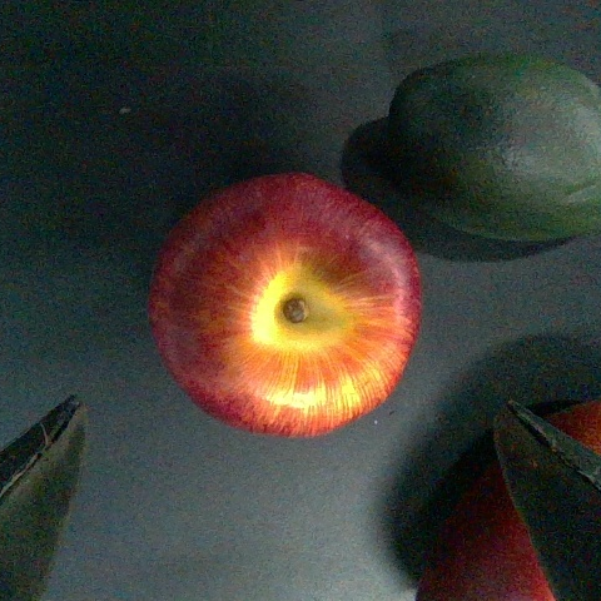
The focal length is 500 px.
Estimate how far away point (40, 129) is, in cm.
19.5
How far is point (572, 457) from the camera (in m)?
0.081
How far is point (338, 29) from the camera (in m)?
0.198
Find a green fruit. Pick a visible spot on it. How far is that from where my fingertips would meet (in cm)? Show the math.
Where the fingertips would meet: pixel (288, 418), depth ~ 10.0 cm
Green fruit: pixel (518, 144), depth ~ 15.0 cm
Forward = object depth - fingertip depth = 15.0 - 10.0 = 5.0 cm
Right of the fingertips ~ 7.4 cm
Down from the fingertips ~ -7.2 cm
Straight-line distance = sqrt(forward**2 + right**2 + down**2) = sqrt(5.0**2 + 7.4**2 + (-7.2)**2) = 11.5 cm
